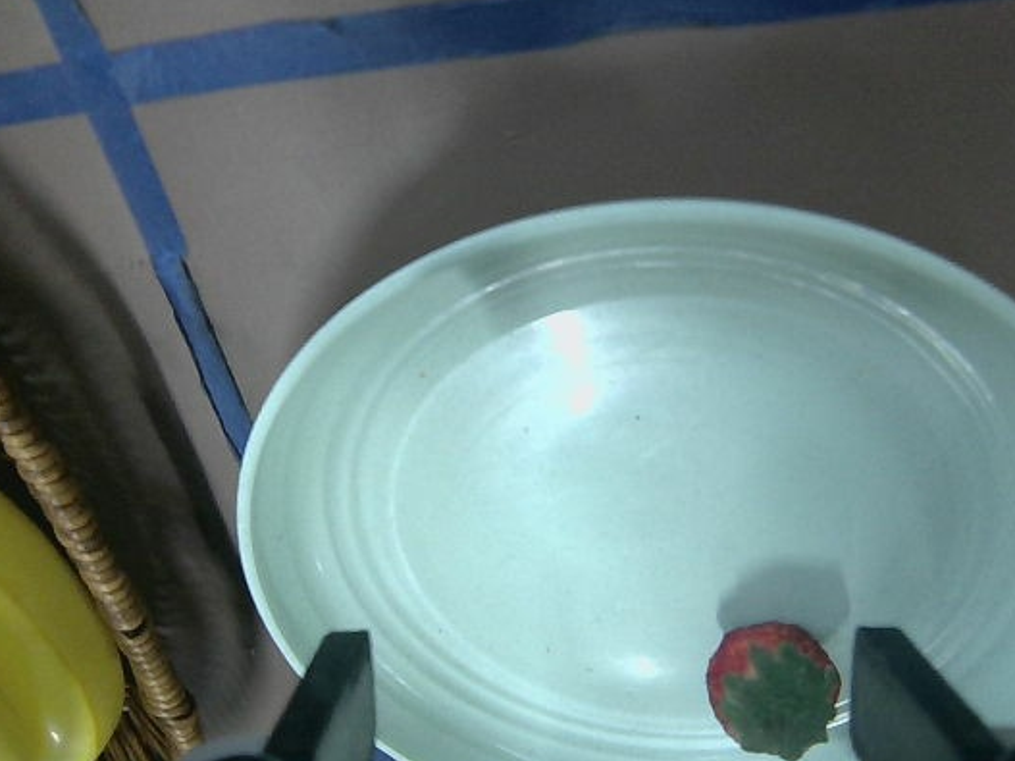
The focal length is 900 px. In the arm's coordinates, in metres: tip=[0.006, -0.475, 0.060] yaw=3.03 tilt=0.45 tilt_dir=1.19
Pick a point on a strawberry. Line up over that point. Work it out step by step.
Strawberry: at (773, 681)
Going straight down, the gripper lands at: (632, 461)
Error right in the image: about 0.037 m
Error up in the image: about -0.048 m
Image right, in the arm's axes = (cos(yaw), sin(yaw)) = (cos(3.03), sin(3.03)) = (-0.994, 0.111)
Image up, in the arm's axes = (-sin(yaw), cos(yaw)) = (-0.111, -0.994)
Move = error right * image right + error up * image up = 0.037 * (-0.994, 0.111) + (-0.048) * (-0.111, -0.994) = (-0.031, 0.052) m
Target = tip + move = (0.006, -0.475) + (-0.031, 0.052) = (-0.025, -0.423) m
Distance to move = sqrt((-0.031)^2 + 0.052^2) = 0.061 m
Lined up already (within 0.02 m)? 0.061 >= 0.02, so no
